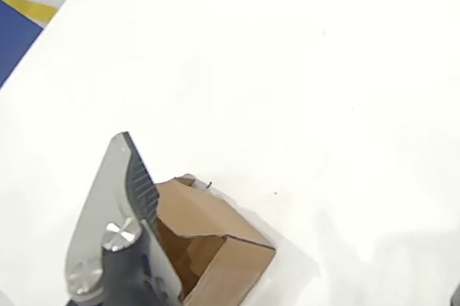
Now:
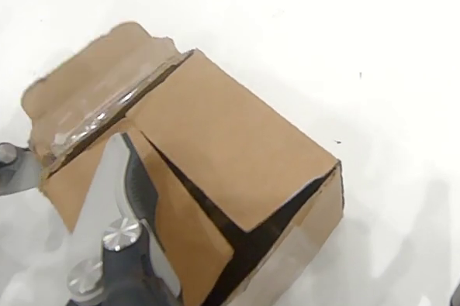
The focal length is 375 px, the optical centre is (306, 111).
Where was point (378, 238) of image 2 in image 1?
[293, 249]
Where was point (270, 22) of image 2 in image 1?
[225, 125]
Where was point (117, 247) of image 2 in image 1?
on the gripper
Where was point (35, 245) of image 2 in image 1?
hidden
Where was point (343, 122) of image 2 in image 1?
[270, 182]
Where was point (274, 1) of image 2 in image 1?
[226, 109]
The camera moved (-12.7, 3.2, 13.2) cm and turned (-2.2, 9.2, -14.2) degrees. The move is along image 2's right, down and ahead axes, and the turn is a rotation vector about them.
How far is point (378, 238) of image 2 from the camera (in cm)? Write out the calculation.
In image 1: (293, 249)
Lens distortion: small
Without the rotation = (293, 249) rotated by (2.2, -9.2, 14.2) degrees = (201, 221)
Parallax in x = 201 - 378 = -177 px
Pixels from centre = 201 - 306 = -105 px
Depth = (focal length · move right - pixels from centre · move ahead) / parallax = (375 · (-12.7) - (-105) · 13.2) / (-177) = (-4762.5 - (-1386)) / (-177) = -3376.5 / (-177) = 19.1 cm
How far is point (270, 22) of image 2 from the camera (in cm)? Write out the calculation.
In image 1: (225, 125)
Lens distortion: small
Without the rotation = (225, 125) rotated by (2.2, -9.2, 14.2) degrees = (160, 82)
Parallax in x = 160 - 270 = -110 px
Pixels from centre = 160 - 306 = -146 px
Depth = (focal length · move right - pixels from centre · move ahead) / parallax = (375 · (-12.7) - (-146) · 13.2) / (-110) = (-4762.5 - (-1927.2)) / (-110) = -2835.3 / (-110) = 25.8 cm
